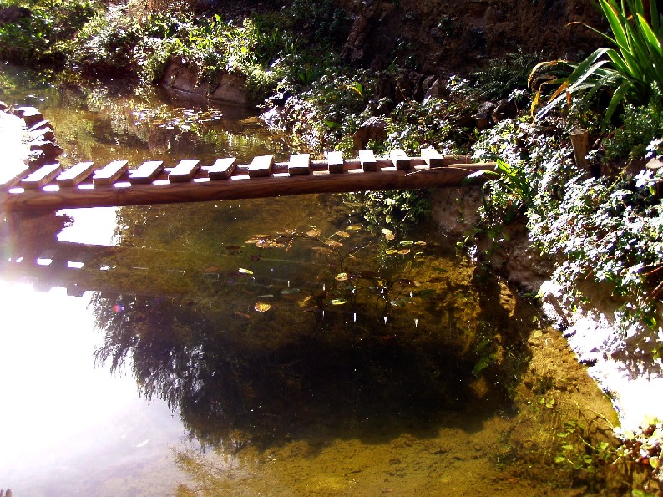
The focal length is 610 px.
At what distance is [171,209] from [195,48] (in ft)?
21.1

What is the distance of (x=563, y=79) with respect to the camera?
14.7 feet

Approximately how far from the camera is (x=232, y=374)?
3787 mm

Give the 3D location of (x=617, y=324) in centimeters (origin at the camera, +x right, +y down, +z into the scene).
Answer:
(172, 46, 364)

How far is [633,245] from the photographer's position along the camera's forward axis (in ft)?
11.6

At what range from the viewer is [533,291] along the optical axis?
4.54 m

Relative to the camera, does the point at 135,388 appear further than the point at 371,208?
No

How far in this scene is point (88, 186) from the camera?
5141 millimetres

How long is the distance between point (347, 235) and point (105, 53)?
1051 cm

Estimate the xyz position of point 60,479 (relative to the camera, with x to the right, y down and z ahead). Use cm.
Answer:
(-133, 114, 298)

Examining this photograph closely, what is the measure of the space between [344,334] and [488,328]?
102 centimetres

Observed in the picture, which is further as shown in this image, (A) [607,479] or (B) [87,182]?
(B) [87,182]

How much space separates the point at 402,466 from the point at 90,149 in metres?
6.61

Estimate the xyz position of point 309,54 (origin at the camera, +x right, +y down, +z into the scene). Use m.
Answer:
(-0.38, -3.29, 10.30)

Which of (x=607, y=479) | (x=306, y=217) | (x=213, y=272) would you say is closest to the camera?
(x=607, y=479)

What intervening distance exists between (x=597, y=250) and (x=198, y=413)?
2552mm

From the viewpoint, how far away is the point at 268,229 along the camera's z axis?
5.78 m

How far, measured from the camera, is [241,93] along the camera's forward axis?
10.6 meters

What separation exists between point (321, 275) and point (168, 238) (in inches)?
63.7

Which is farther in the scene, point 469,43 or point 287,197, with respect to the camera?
point 469,43

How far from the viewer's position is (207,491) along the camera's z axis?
292cm

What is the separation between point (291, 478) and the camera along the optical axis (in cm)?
299

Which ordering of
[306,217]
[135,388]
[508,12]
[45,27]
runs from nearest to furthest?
[135,388], [306,217], [508,12], [45,27]
